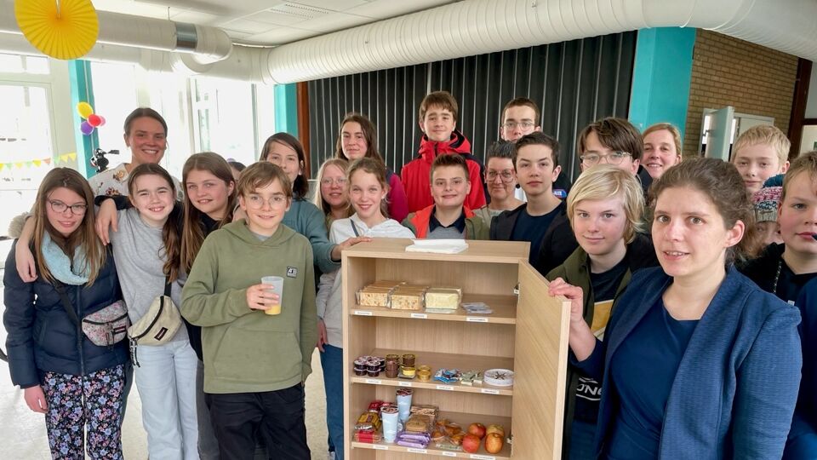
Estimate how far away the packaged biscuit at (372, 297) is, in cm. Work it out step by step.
Edges: (356, 294), (389, 299)
Physical size ≈ 13.3 cm
Size in the image = √((389 − 356)² + (299 − 294)²) = 33 px
Focal length ≈ 480 px
Distance = focal length × physical size / size in the image = 480 × 13.3 / 33 = 193.5 cm
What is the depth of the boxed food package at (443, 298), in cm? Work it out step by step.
Edges: (424, 298), (461, 298)
Physical size ≈ 14.7 cm
Size in the image = 461 − 424 = 37 px
Distance = focal length × physical size / size in the image = 480 × 14.7 / 37 = 190.7 cm
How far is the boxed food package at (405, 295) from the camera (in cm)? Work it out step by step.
Edges: (390, 297), (424, 297)
Physical size ≈ 13.6 cm
Size in the image = 424 − 390 = 34 px
Distance = focal length × physical size / size in the image = 480 × 13.6 / 34 = 192.0 cm
